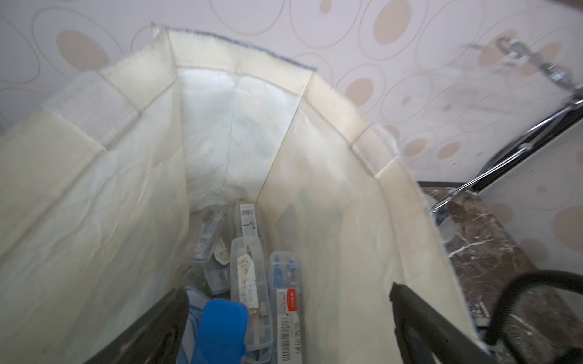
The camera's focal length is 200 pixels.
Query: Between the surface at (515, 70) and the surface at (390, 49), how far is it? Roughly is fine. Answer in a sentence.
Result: They're about 28 centimeters apart.
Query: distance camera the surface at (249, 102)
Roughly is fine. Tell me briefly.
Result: Around 23 centimeters.
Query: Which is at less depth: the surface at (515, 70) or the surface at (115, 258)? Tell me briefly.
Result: The surface at (115, 258), I think.
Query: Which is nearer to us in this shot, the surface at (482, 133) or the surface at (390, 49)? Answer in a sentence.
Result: Pretty sure it's the surface at (390, 49).
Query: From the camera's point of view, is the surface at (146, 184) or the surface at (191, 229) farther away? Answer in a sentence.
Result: The surface at (191, 229) is further away.
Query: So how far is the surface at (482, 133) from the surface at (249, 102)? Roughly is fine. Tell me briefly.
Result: Close to 62 centimeters.
